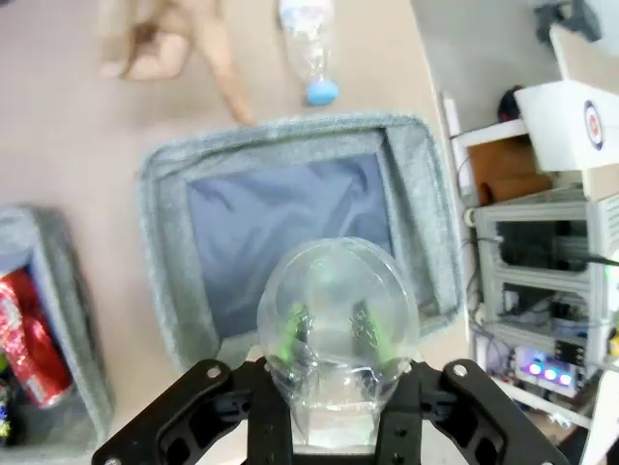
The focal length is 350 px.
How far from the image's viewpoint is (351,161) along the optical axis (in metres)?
0.38

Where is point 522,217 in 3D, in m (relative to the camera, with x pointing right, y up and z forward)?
(0.837, 0.080, 1.246)

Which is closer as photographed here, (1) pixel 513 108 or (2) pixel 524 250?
(2) pixel 524 250

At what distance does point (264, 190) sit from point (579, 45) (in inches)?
54.19

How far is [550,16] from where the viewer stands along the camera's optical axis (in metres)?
1.84

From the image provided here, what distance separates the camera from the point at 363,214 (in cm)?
38.6

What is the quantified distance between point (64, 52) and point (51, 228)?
0.630 feet

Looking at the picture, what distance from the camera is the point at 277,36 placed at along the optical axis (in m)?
0.35

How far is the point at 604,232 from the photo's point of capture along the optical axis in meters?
0.94

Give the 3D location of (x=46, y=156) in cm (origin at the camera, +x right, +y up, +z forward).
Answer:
(-26.8, 8.1, 27.2)

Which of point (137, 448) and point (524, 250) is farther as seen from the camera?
point (524, 250)

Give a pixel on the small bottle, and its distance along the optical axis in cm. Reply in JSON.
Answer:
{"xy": [308, 44], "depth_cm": 34.5}

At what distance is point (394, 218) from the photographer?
1.291 ft

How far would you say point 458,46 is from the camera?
62.96 inches

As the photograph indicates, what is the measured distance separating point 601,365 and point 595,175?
699mm

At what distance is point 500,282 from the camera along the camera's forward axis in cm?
142.9

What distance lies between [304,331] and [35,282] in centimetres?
31.9

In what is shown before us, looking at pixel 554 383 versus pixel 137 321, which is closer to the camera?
pixel 137 321
